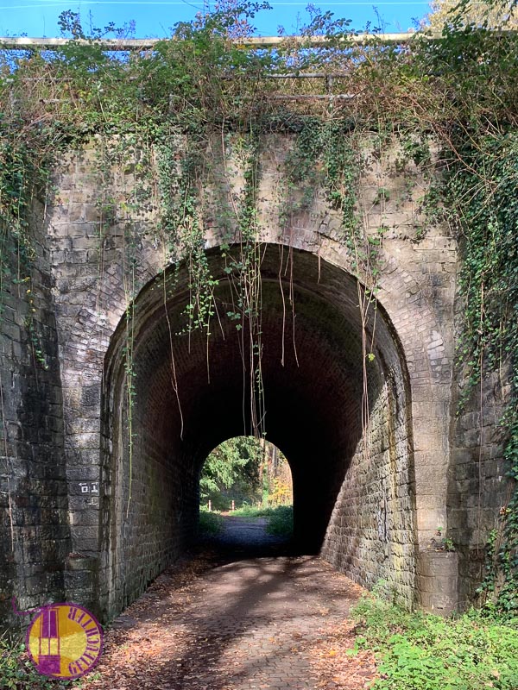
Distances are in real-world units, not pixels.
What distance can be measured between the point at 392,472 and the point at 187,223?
4299 mm

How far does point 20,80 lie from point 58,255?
91.5 inches

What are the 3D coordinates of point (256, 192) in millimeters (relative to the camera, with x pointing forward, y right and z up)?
(7344, -28, 1974)

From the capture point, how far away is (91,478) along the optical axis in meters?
6.68

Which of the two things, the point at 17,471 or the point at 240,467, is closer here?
the point at 17,471

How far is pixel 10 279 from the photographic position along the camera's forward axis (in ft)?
20.9

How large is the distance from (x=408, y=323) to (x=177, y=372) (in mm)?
5082

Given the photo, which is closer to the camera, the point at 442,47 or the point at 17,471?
the point at 17,471

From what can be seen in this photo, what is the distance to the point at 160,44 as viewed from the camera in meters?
7.35

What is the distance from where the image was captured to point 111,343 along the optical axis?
7000 mm

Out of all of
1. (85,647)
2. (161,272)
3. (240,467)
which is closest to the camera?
(85,647)

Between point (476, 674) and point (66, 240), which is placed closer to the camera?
point (476, 674)

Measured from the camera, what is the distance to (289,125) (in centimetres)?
741

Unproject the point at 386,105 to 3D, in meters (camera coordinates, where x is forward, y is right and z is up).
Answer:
(7.34, 1.65, 3.10)

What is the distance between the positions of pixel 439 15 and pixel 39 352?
20.0m

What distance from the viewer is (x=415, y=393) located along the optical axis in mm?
6945

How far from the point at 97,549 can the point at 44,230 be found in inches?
155

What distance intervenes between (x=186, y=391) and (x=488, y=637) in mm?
7999

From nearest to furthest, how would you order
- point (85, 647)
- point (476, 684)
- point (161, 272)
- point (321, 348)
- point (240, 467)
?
point (476, 684) → point (85, 647) → point (161, 272) → point (321, 348) → point (240, 467)

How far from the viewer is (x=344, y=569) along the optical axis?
10.4 meters

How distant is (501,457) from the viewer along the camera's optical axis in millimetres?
6027

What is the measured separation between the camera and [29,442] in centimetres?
621

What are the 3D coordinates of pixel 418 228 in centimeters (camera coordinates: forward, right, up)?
(724, 203, 148)
